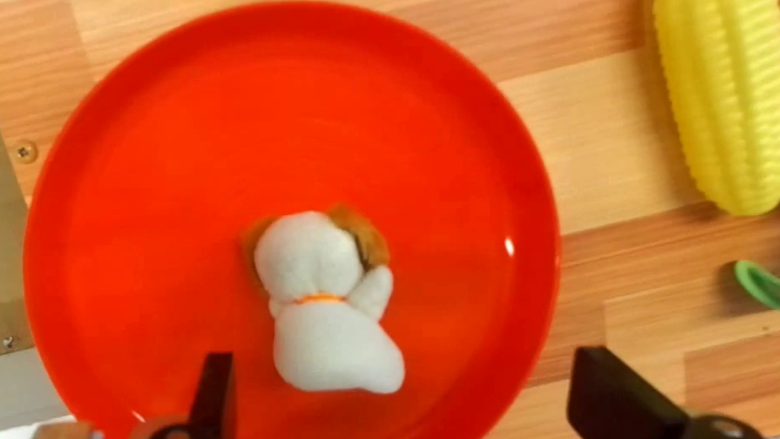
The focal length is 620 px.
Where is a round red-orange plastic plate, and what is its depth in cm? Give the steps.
Pixel: (295, 107)
Endpoints: (38, 185), (552, 302)
Size in pixels = sqrt((552 - 38)^2 + (302 - 185)^2) = 527 px
Physical size ≈ 18.4 cm
Distance from the camera = focal length * physical size / size in pixels = 620 * 18.4 / 527 = 21.6 cm
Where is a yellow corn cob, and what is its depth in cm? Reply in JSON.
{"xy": [723, 38], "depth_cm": 19.1}
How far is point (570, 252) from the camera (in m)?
0.24
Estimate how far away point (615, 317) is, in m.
0.25
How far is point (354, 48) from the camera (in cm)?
20.7
